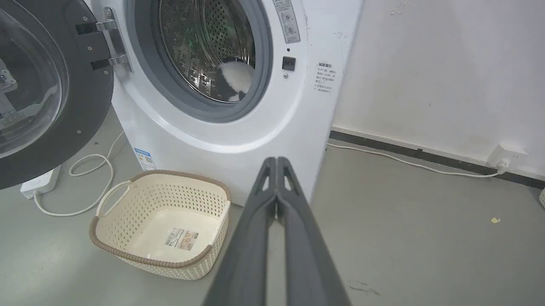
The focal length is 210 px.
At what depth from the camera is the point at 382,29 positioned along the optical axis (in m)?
0.71

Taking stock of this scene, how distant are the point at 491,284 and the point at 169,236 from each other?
0.92 meters

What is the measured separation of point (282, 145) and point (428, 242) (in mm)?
572

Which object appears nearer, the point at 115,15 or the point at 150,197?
the point at 115,15

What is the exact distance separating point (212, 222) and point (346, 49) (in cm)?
58.1

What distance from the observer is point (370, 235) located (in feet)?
2.11

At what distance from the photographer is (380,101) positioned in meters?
0.84

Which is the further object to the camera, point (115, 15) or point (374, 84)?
point (374, 84)

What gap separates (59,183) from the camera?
75.2cm

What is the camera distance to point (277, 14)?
0.33 m

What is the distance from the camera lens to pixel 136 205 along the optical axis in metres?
0.60

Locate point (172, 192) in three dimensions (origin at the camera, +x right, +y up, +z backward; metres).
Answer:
(-0.307, -0.128, -0.644)

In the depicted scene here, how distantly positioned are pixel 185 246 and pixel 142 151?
34.2 centimetres

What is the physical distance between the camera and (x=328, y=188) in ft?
2.57

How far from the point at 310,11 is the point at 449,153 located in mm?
924

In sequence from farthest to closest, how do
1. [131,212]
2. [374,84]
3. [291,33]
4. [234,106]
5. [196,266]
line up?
[374,84], [131,212], [234,106], [196,266], [291,33]

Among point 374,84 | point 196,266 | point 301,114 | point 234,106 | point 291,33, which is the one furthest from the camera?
point 374,84

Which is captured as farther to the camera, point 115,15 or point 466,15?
point 466,15

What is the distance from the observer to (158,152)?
65.7cm

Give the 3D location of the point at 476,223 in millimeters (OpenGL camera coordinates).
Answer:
(700, -247, -678)

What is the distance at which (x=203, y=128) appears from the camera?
544mm

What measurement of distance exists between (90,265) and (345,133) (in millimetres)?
1020

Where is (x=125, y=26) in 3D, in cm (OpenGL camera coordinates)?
(-32.0, 27.6, -44.3)
